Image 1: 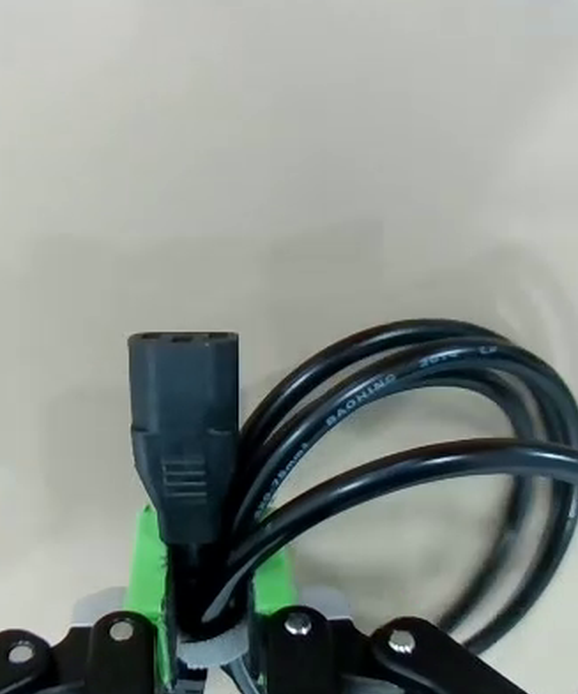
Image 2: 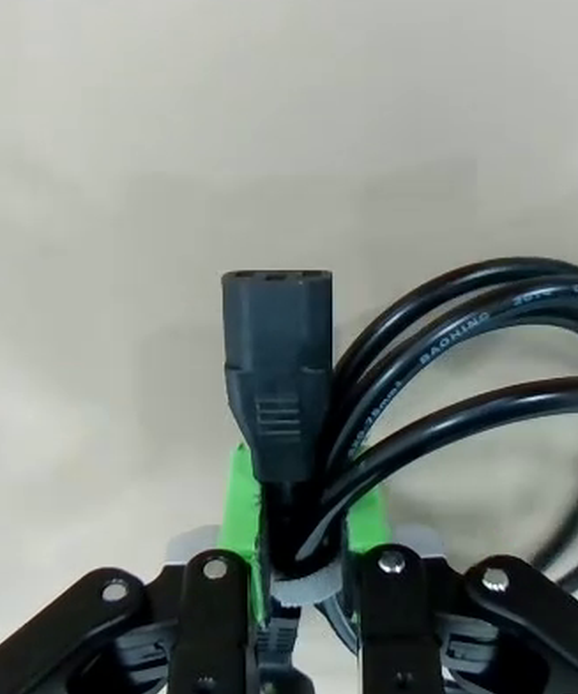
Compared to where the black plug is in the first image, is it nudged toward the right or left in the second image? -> Right
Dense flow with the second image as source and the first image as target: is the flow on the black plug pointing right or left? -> Left
